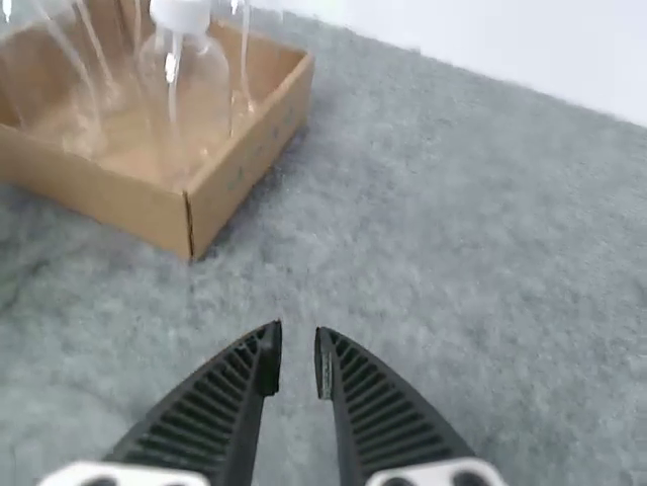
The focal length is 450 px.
1. The surface at [224, 219] is how far from the camera, in cm?
26.5 cm
2. The box @ [102, 193] is how far from the camera, in cm?
23.1 cm
3. The surface at [164, 350] is how far from the camera, in cm?
21.6 cm
4. The surface at [35, 212] is how far from the camera, in cm?
24.6 cm
